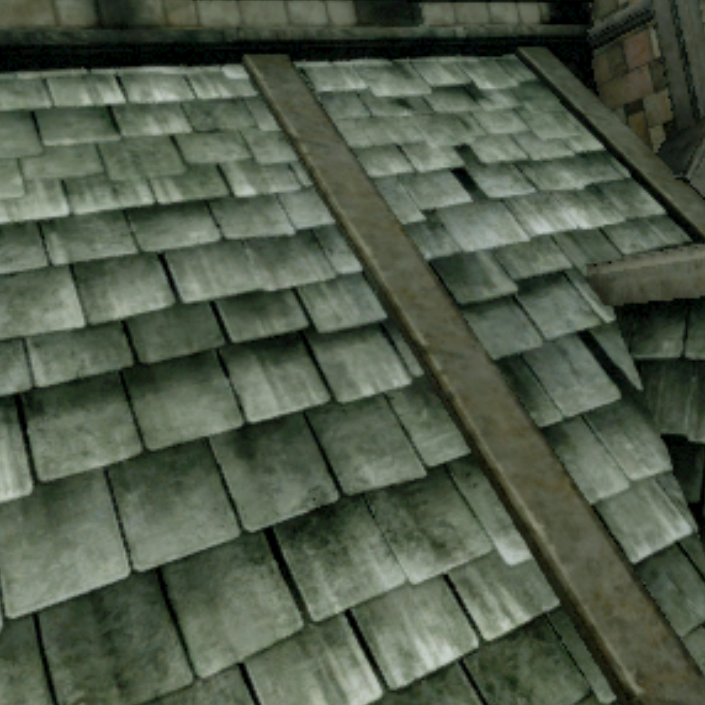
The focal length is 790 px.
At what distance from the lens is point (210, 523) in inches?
230

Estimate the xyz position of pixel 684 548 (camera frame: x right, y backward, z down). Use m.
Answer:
(2.65, -6.16, 1.56)

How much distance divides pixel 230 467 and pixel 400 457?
4.12ft

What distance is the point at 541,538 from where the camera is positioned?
5.89 metres

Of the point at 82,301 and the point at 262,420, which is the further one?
the point at 82,301

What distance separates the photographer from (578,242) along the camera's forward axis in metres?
8.45

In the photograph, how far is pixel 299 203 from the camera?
26.8ft

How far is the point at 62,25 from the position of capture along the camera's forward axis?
8817 millimetres

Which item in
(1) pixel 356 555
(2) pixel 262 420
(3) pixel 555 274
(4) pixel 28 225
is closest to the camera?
(1) pixel 356 555

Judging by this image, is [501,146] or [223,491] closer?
[223,491]

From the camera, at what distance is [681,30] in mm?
9643

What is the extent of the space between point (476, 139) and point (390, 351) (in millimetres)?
3755

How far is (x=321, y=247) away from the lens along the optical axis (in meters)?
7.79

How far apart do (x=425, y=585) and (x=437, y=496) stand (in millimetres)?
705

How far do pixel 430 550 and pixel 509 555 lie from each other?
0.59 meters

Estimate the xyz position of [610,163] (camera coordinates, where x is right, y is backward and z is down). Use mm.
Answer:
(3331, -9619, -2437)

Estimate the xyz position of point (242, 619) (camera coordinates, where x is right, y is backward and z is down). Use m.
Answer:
(-0.63, -5.47, 1.64)

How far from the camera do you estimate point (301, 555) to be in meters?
5.78

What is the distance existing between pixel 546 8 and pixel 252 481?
342 inches

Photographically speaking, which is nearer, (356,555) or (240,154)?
(356,555)

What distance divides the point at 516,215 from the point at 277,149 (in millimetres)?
2721

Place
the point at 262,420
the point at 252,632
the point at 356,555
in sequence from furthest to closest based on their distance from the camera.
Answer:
the point at 262,420, the point at 356,555, the point at 252,632

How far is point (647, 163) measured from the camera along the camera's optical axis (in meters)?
9.55
